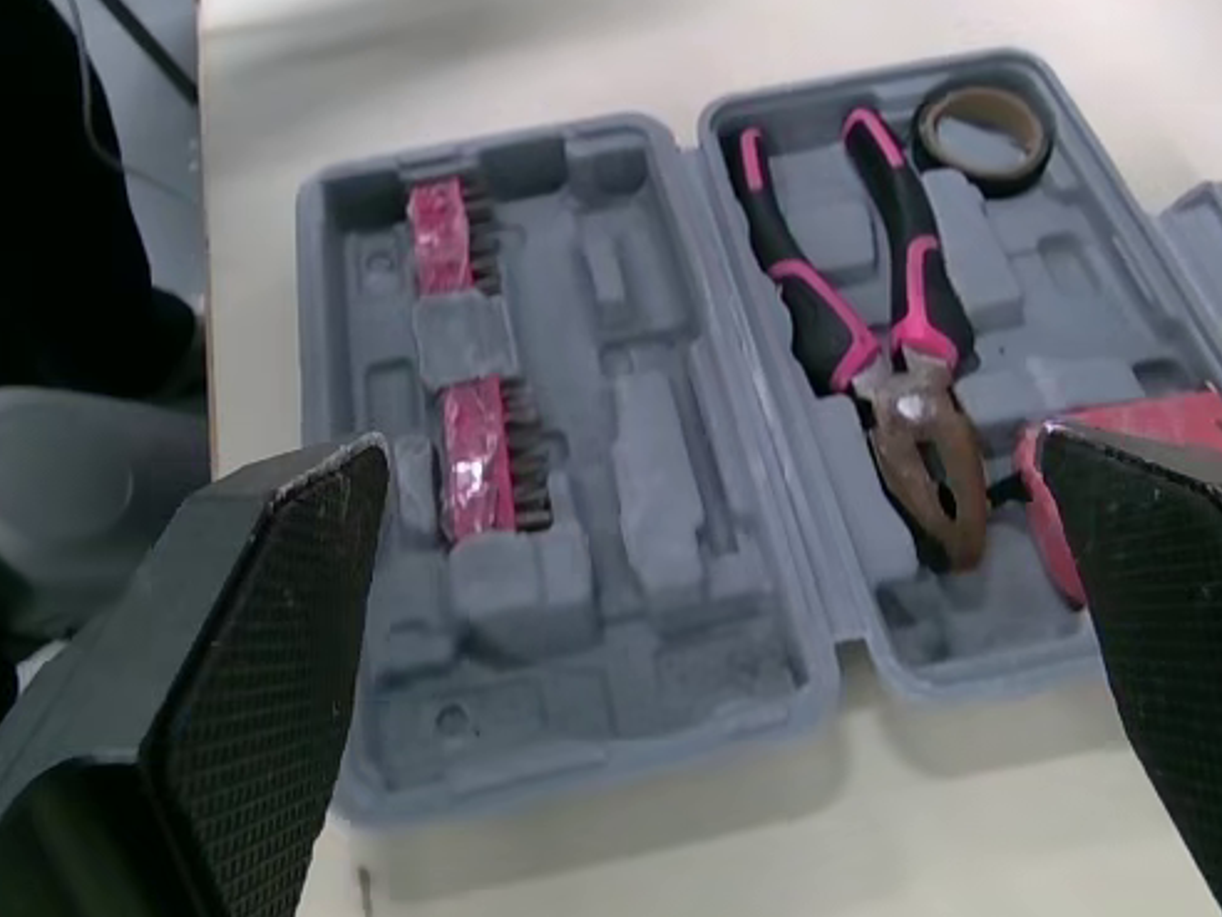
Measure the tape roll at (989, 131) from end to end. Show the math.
Physical size ≈ 4.3 cm
Opposite edges: (923, 102), (1048, 158)
Size in the image = sqrt((1048 - 923)^2 + (158 - 102)^2) = 137 px
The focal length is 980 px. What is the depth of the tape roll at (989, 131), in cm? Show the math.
Distance = focal length * physical size / size in the image = 980 * 4.3 / 137 = 30.8 cm
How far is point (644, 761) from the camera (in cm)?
22.2
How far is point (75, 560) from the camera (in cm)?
34.0
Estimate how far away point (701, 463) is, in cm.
25.8
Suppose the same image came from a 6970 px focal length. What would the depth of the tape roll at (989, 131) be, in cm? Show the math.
Distance = focal length * physical size / size in the image = 6970 * 4.3 / 137 = 218.8 cm
